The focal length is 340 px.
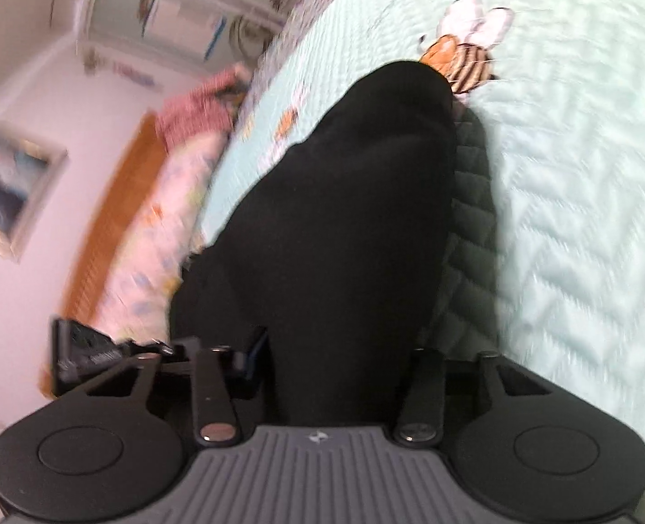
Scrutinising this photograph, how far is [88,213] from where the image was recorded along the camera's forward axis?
1569 millimetres

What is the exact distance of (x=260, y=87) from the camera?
1.148 metres

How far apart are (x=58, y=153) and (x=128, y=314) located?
1.447m

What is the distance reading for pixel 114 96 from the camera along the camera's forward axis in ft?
6.228

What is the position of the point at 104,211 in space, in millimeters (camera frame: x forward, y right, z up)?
(1504, -1134, 262)

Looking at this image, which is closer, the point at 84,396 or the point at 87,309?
the point at 84,396

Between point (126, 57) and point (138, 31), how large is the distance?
0.812 ft

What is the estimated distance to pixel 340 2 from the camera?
577mm

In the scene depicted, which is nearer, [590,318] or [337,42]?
[590,318]

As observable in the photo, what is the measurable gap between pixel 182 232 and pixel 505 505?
3.863ft

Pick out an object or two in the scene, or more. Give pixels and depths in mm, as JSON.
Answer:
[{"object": "quilt", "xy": [592, 184], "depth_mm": 103}, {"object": "pink cloth", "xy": [195, 111], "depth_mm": 1369}, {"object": "wooden headboard", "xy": [109, 220], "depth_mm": 1499}]

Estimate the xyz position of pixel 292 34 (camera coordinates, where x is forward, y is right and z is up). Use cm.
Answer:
(101.0, -10.8, 80.4)

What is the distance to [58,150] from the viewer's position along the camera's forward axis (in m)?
1.537

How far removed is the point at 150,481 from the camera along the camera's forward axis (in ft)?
0.134

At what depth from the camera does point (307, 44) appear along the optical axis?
686mm

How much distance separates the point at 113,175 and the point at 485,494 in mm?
2031

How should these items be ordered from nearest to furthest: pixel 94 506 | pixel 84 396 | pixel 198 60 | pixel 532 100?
pixel 94 506 → pixel 84 396 → pixel 532 100 → pixel 198 60

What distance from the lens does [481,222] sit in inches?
6.06
